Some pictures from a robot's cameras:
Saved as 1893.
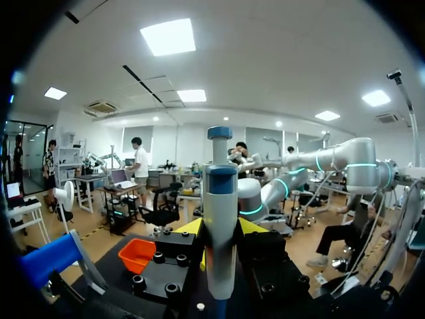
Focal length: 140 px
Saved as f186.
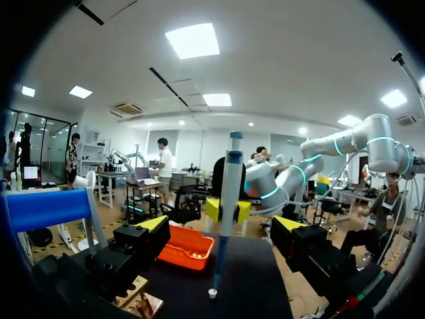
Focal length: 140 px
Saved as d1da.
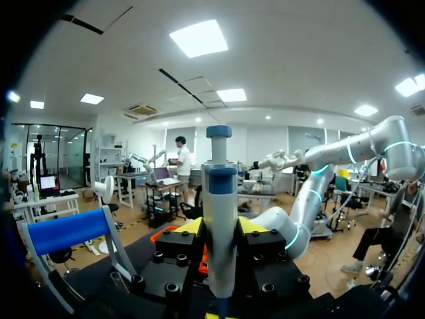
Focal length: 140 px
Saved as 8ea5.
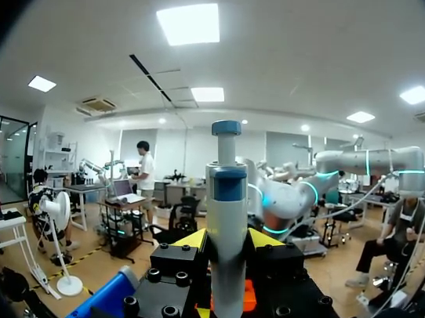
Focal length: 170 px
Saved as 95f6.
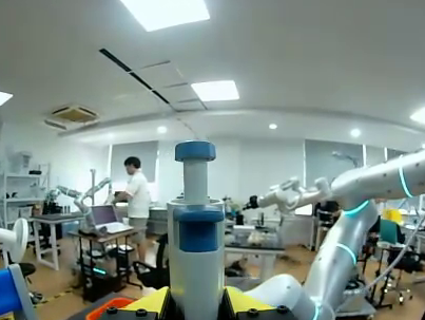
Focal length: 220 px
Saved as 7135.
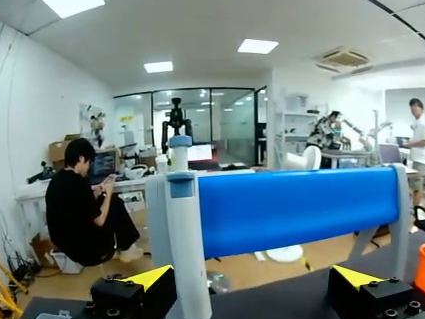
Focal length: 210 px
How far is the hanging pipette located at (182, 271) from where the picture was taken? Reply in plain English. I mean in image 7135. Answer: 0.14 metres.
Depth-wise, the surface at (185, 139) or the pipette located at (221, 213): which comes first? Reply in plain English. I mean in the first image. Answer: The pipette located at (221, 213).
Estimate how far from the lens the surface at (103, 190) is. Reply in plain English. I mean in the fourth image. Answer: I'd say 2.61 metres.
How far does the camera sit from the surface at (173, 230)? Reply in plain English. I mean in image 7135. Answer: 0.14 metres or so.
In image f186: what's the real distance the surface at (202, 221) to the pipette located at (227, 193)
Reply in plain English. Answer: approx 2.70 metres
